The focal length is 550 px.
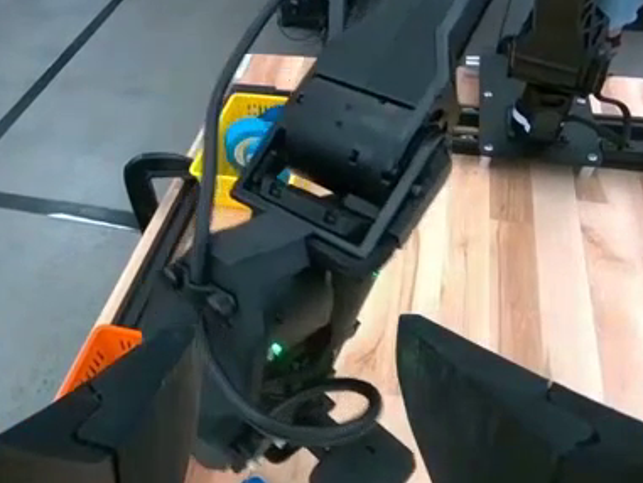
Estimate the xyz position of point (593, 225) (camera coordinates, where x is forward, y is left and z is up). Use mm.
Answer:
(591, -274, 16)

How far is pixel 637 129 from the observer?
661mm

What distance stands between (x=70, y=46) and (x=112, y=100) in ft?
1.932

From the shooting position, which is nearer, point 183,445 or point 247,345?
point 183,445

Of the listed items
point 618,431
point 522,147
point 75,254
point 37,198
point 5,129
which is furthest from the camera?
point 5,129

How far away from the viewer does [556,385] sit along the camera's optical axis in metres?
0.079

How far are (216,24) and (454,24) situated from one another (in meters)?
2.647

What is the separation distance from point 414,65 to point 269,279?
115 millimetres

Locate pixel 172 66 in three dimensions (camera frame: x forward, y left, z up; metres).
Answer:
(2.411, 0.674, 0.792)

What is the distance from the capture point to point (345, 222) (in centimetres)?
24.7

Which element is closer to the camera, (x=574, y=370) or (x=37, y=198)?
(x=574, y=370)

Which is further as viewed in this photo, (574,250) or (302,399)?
(574,250)

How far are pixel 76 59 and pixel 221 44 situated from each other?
2.292ft

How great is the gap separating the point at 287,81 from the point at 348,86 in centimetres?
55.3

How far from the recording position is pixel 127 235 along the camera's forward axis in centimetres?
173.1

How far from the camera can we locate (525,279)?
54.5 cm

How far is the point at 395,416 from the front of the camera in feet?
1.482

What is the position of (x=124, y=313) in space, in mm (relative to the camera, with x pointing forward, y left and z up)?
(502, 188, -68)

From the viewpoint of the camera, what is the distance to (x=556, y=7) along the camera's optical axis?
1.572 feet

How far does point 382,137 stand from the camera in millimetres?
240

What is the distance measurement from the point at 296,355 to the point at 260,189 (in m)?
0.088

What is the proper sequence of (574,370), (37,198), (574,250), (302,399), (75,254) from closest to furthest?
1. (302,399)
2. (574,370)
3. (574,250)
4. (75,254)
5. (37,198)

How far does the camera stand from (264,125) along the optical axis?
1.988 ft
